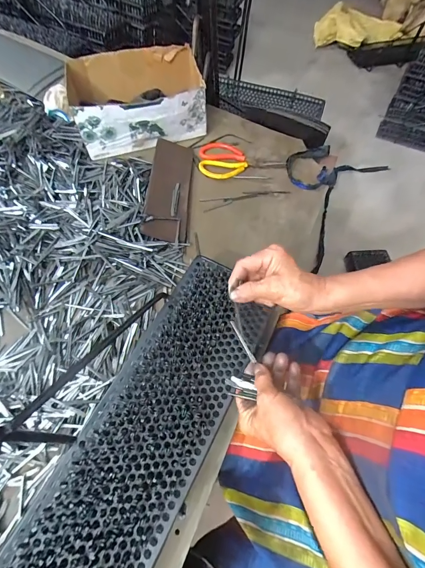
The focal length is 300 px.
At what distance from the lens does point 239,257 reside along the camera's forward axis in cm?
56.1

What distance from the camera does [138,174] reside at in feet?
2.11

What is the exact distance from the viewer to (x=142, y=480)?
33.2cm

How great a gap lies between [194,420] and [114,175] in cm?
51.2

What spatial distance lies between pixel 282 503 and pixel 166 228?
46.5 cm

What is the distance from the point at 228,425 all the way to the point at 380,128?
5.161 ft

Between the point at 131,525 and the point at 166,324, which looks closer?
the point at 131,525

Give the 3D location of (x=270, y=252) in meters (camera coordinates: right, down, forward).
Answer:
(0.069, -0.038, 0.358)

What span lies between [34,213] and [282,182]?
512 millimetres

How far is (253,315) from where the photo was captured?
16.91 inches

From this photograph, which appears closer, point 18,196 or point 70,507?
point 70,507

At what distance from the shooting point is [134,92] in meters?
0.76

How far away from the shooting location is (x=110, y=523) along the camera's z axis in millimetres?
311

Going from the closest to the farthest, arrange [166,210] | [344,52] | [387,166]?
1. [166,210]
2. [387,166]
3. [344,52]

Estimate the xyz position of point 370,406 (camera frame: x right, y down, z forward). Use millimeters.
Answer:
(158, 123, 303)

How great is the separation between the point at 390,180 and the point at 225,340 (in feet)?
4.55

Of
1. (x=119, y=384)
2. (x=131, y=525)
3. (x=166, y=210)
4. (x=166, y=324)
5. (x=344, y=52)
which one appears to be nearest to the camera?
(x=131, y=525)

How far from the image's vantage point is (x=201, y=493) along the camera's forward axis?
0.38m

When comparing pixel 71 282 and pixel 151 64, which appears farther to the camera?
pixel 151 64

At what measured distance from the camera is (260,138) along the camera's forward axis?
719 millimetres

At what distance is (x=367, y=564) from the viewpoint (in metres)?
0.23

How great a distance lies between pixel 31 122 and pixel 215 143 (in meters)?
0.43

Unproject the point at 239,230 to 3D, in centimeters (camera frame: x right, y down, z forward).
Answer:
(5.2, -10.5, 58.7)
